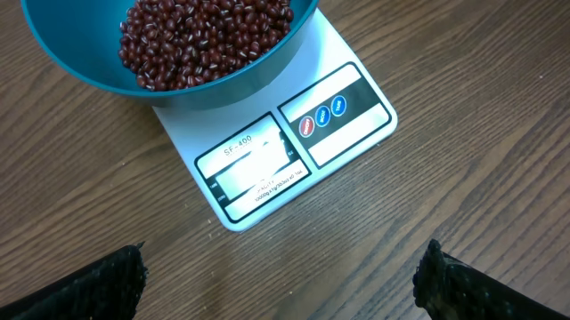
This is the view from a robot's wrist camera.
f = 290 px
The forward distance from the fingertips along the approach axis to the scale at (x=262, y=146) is 124 mm.
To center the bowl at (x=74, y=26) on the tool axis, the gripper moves 129 mm left and 69 mm up.
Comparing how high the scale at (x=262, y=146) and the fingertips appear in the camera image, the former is higher.
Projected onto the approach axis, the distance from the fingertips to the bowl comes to 122 mm.
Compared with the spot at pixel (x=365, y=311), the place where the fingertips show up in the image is higher.
